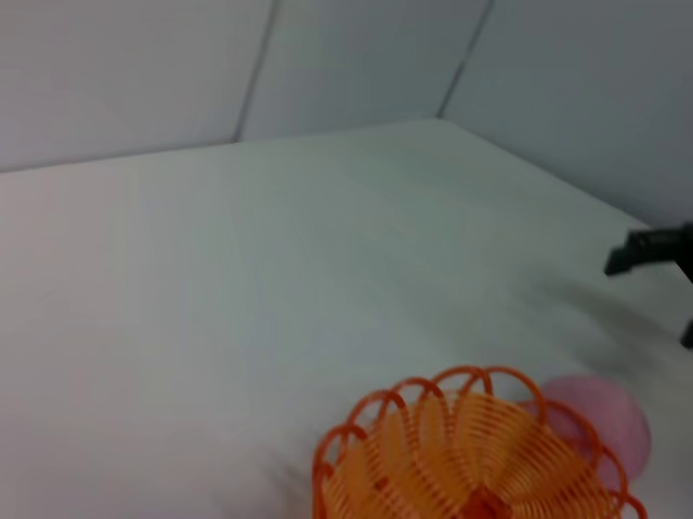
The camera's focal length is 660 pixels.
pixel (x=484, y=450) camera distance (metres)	0.318
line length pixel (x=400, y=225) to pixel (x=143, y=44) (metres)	0.239
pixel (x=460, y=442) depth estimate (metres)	0.318
